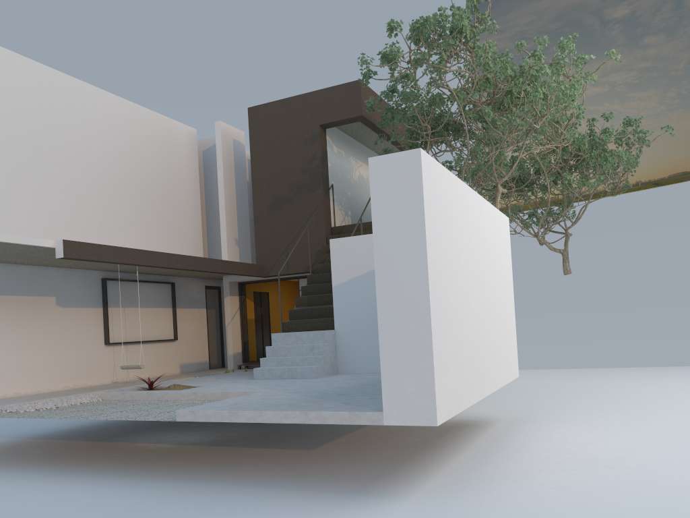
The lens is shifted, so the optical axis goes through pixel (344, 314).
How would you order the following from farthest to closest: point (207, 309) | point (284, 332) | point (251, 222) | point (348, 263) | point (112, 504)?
point (251, 222) > point (207, 309) > point (284, 332) > point (348, 263) > point (112, 504)

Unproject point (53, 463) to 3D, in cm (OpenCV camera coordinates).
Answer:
(-373, 189, 762)

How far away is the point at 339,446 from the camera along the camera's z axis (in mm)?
7594

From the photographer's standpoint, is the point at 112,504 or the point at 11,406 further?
the point at 11,406

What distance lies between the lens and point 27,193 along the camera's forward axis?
33.3 ft

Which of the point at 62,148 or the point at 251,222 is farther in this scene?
the point at 251,222

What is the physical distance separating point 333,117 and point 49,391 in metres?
7.53

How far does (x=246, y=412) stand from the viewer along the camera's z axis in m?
5.83

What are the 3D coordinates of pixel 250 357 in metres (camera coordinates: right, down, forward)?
(-2.29, 1.03, 14.38)

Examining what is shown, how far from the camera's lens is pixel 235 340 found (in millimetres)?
13887

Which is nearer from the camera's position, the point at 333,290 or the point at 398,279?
the point at 398,279

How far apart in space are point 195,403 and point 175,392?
64 cm

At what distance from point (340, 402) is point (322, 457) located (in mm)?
1244

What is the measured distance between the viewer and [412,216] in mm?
5089

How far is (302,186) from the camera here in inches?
496

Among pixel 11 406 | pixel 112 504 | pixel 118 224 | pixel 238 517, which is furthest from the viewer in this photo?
pixel 118 224

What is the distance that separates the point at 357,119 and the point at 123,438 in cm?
761

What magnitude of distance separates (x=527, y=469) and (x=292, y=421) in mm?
2406

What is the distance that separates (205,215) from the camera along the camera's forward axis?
1509cm

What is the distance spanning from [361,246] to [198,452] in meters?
4.12

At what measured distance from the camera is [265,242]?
12998mm

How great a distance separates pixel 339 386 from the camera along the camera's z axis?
769 cm

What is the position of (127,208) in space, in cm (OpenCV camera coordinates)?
(-446, -220, 1220)
